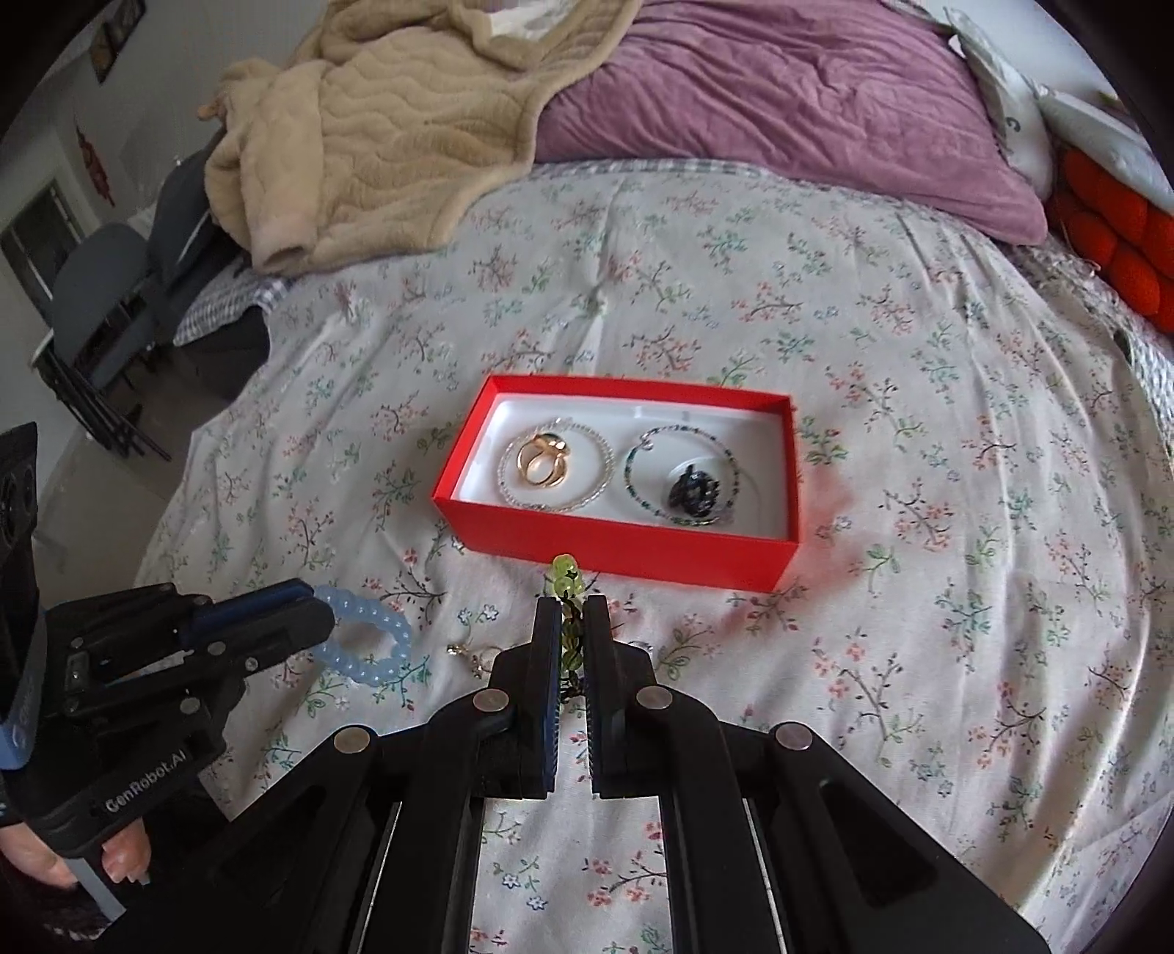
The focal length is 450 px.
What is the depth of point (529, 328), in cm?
36.1
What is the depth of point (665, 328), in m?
0.339
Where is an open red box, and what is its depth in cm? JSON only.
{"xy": [610, 547], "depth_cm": 22.1}
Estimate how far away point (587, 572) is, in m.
0.250
